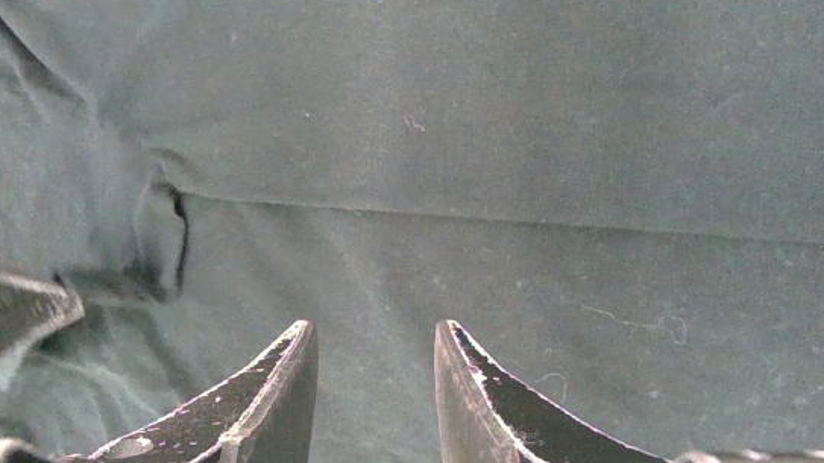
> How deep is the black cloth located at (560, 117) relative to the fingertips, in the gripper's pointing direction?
Approx. 93 mm
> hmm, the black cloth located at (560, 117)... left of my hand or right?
Right
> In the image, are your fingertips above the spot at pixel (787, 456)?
Yes
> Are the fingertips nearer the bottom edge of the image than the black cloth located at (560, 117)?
Yes
